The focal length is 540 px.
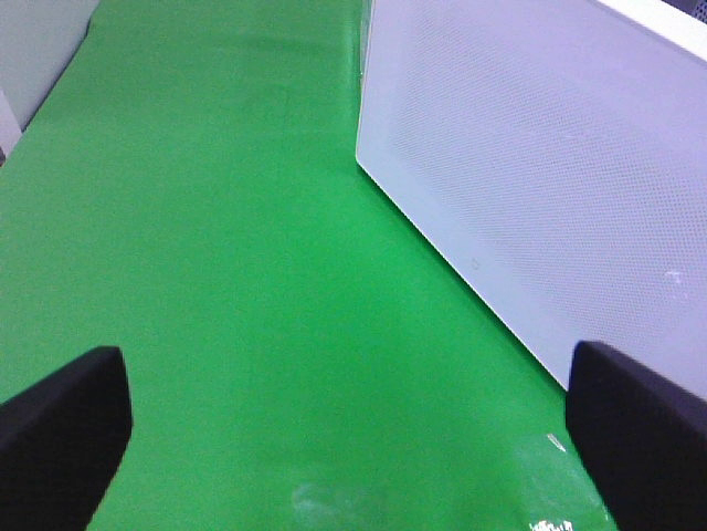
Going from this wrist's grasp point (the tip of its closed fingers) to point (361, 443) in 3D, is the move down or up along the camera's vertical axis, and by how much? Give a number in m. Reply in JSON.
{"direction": "down", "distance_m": 0.102}

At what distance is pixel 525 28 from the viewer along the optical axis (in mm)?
313

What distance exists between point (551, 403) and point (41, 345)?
1.211ft

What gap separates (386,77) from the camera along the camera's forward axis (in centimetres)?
45.1

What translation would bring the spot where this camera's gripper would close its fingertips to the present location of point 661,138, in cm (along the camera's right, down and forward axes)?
(14.9, -8.1, 14.4)

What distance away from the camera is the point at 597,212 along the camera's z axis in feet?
1.028

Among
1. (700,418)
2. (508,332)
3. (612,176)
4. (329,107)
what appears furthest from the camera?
(329,107)

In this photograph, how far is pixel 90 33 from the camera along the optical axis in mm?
699

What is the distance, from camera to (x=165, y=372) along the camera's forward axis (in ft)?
1.279

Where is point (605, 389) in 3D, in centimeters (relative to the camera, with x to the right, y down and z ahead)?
(4.9, 2.9, 10.6)

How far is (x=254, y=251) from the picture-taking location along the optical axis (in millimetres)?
470

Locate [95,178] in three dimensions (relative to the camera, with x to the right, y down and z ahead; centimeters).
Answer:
(-24.3, -5.9, 52.1)

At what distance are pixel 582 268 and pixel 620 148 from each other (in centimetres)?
8.2

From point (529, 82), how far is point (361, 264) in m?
0.207

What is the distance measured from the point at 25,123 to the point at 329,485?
483 millimetres

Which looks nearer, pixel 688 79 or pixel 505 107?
pixel 688 79

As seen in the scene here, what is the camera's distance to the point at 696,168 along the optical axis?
25.5cm

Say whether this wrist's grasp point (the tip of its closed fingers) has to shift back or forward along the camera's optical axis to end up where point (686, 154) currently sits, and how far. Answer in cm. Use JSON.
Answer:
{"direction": "forward", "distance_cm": 13.6}

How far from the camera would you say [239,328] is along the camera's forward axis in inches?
16.46

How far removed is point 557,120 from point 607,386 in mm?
241

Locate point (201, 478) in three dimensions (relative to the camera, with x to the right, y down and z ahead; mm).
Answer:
(-93, 148, 343)

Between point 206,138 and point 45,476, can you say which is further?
point 206,138

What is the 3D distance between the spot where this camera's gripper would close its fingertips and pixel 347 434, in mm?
265

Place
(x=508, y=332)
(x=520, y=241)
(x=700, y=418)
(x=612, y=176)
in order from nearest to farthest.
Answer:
(x=700, y=418)
(x=612, y=176)
(x=520, y=241)
(x=508, y=332)

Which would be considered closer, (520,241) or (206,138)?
(520,241)

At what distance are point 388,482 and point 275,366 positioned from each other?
112 mm

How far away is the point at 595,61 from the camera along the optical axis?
0.924ft
